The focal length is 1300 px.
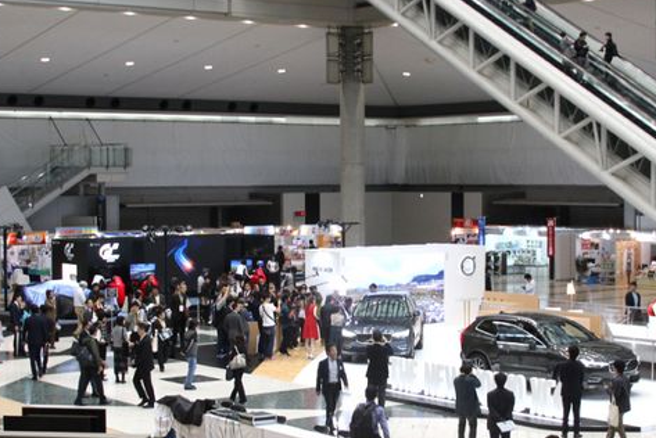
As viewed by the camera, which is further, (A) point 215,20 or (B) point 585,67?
(A) point 215,20

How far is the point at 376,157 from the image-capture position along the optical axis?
5736 cm

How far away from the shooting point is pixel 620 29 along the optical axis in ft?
122

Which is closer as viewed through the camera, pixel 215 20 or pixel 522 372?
pixel 522 372

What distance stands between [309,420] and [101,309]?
8.36 m

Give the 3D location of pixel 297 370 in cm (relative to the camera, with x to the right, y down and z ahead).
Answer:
(-57, 283, 2416)

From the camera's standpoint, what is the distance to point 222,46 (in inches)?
1711

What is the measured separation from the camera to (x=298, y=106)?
5489 cm

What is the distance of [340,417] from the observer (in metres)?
18.2

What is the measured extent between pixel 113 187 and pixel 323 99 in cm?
1000

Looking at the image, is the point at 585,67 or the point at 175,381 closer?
the point at 175,381

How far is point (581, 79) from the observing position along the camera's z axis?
28.0 metres

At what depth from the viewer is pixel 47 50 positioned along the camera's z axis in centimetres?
4159

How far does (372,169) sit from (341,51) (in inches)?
660

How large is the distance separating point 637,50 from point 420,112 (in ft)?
58.6

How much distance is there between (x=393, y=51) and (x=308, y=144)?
1139cm

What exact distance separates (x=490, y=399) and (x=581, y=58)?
50.5 ft

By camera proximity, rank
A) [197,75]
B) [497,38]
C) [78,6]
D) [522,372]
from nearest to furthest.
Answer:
[522,372] → [497,38] → [78,6] → [197,75]

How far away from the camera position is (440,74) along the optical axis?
48769 mm

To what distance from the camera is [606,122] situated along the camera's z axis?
2647 centimetres

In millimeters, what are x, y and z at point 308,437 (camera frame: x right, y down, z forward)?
(-232, 2606, 15454)

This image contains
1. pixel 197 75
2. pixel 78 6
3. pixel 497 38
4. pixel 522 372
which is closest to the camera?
pixel 522 372

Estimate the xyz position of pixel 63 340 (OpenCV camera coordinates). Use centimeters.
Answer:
(-585, 269, 2895)
